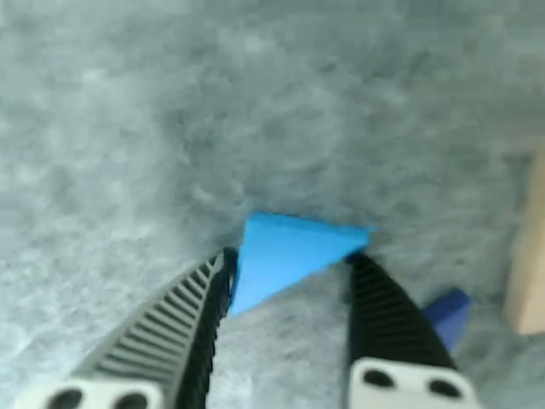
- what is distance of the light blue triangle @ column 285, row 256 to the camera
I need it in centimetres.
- 11.4 cm
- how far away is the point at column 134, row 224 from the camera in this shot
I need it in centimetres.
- 10.8 cm
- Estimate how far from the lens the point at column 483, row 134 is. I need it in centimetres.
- 10.0 cm
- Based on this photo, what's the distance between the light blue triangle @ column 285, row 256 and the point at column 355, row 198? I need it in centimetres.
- 2.7 cm
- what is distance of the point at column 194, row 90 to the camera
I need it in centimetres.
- 9.1 cm
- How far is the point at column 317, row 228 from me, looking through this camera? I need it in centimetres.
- 11.1 cm
